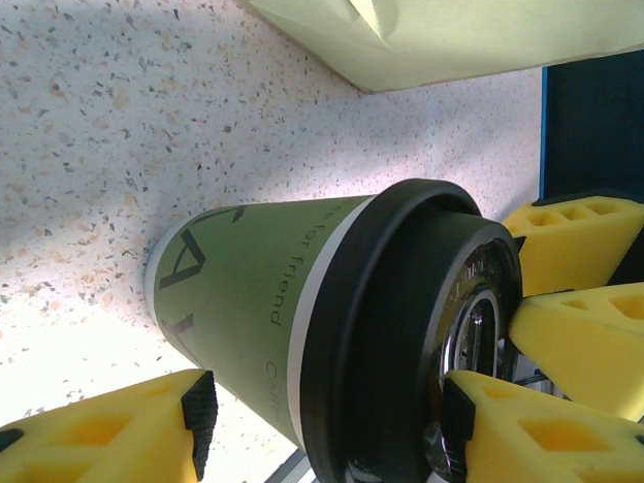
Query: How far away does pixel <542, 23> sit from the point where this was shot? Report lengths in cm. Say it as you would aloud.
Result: Fifteen centimetres
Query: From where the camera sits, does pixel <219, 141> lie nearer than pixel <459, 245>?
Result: No
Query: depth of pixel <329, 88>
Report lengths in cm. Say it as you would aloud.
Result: Twenty-three centimetres
